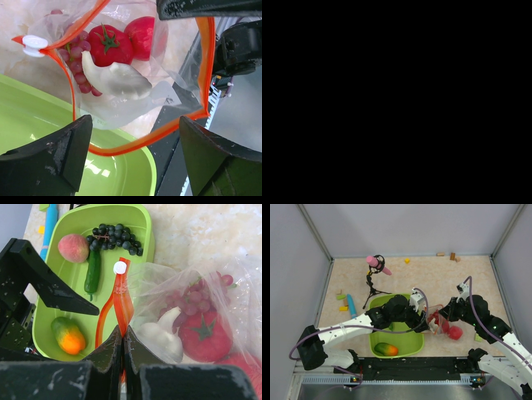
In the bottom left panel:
Q: How far from the spot at [169, 314] is the cucumber at [92, 271]? (Unit: millimetres) No need to be exact. Just the number.
A: 237
Q: What is the depth value of the cucumber at [92, 271]? (Unit: millimetres) No need to be exact. Just the number.
A: 428
Q: Tell me the distance from the viewpoint to the spot at [44, 347]. (Unit: millimetres) No need to be exact. Just the number.
A: 422
Q: which one is more distant the spot at [44, 289] or the spot at [245, 332]
A: spot at [245, 332]
